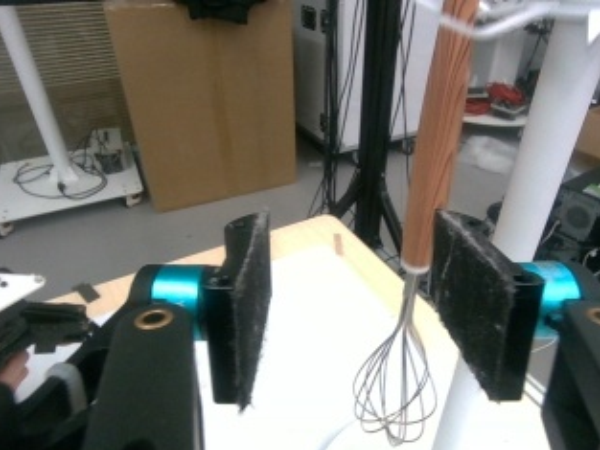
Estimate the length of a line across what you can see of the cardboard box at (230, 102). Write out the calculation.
Actual span ≈ 70.6 cm
Edge pixels: (128, 106), (291, 101)
Span in the image = √((291 - 128)² + (106 - 101)²) = 163 px
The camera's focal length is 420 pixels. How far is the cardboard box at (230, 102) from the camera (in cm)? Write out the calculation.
Depth = focal length × actual span / span in the image = 420 × 70.6 / 163 = 181.9 cm
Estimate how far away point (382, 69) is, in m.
1.296
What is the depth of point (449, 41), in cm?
15.0
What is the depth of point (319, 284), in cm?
63.3
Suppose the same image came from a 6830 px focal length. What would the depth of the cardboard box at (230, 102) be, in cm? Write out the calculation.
Depth = focal length × actual span / span in the image = 6830 × 70.6 / 163 = 2958.3 cm
